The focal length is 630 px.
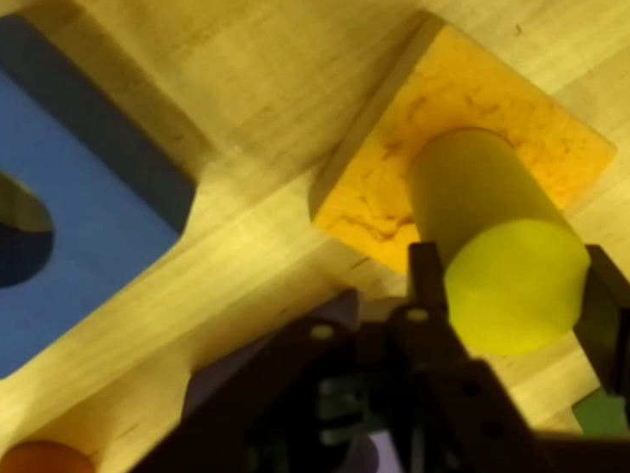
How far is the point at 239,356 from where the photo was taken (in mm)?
243

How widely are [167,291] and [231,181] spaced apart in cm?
4.9

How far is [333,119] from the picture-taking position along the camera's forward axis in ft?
0.683

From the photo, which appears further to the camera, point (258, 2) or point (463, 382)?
point (258, 2)

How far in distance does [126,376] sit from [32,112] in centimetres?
11.9

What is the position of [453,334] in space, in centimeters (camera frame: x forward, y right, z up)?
(11.8, 2.6, -1.9)

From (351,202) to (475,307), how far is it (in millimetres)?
64

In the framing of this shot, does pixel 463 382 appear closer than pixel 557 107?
Yes

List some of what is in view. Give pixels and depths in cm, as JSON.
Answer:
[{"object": "yellow cylindrical block", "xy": [501, 251], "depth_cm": 14.2}, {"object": "orange square block", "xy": [380, 186], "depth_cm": 19.6}]

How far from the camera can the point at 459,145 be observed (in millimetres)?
180

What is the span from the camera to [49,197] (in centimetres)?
17.8

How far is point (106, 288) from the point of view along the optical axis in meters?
0.192

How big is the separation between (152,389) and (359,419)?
0.155 metres

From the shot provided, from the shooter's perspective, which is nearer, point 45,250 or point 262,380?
point 262,380

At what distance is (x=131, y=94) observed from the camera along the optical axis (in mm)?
204

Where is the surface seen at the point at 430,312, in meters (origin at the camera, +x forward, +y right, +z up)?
(0.126, 0.023, -0.015)

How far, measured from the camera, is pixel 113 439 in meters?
0.265

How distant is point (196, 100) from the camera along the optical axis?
20.5cm
